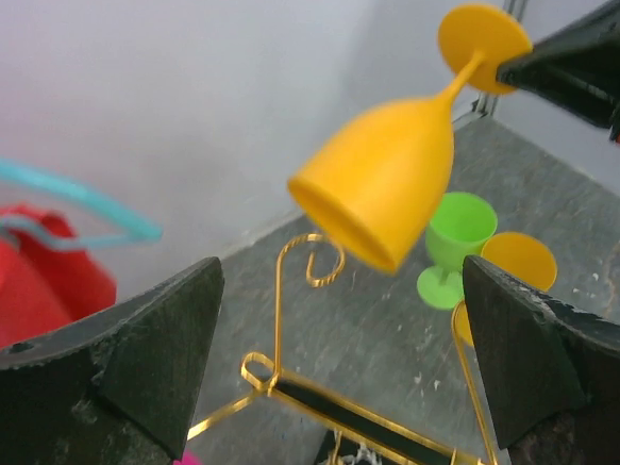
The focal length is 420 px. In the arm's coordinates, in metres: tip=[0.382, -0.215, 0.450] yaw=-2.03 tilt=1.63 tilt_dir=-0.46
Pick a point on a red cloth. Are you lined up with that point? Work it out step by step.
Red cloth: pixel (79, 286)
Going straight down, the gripper lands at: (352, 407)
Error right in the picture ≈ -0.187 m
Error up in the picture ≈ 0.068 m
Picture right, in the arm's axes = (cos(yaw), sin(yaw)) = (cos(-2.03), sin(-2.03)) = (-0.443, -0.896)
Picture up, in the arm's axes = (-sin(yaw), cos(yaw)) = (0.896, -0.443)
Move = error right × picture right + error up × picture up = -0.187 × (-0.443, -0.896) + 0.068 × (0.896, -0.443) = (0.144, 0.137) m
Target = tip + move = (0.382, -0.215) + (0.144, 0.137) = (0.526, -0.078) m
Distance to move = √(0.144² + 0.137²) = 0.199 m
Lined up (within 0.02 m)? 0.199 ≥ 0.02, so no
